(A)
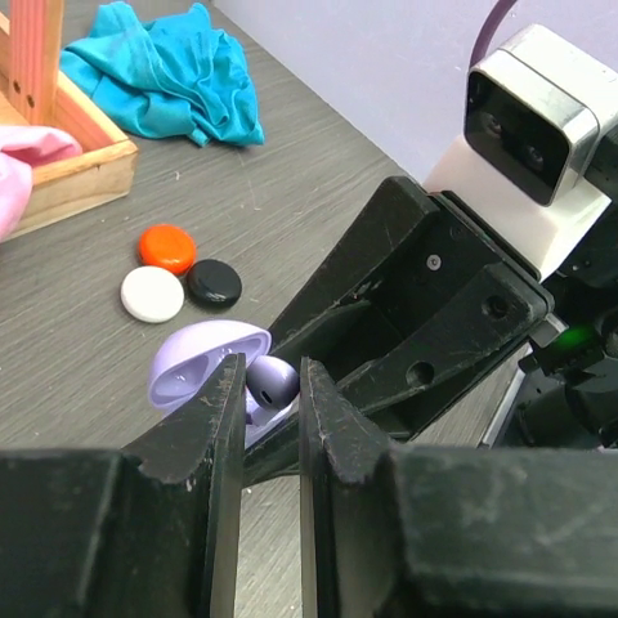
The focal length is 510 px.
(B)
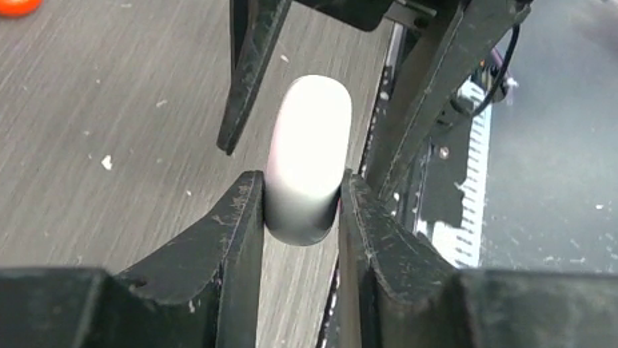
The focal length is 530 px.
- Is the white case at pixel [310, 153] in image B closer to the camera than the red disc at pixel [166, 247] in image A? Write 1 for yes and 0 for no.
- 1
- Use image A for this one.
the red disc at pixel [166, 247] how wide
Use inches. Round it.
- About 2 inches.
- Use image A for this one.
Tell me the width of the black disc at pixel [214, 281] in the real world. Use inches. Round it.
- About 2 inches.
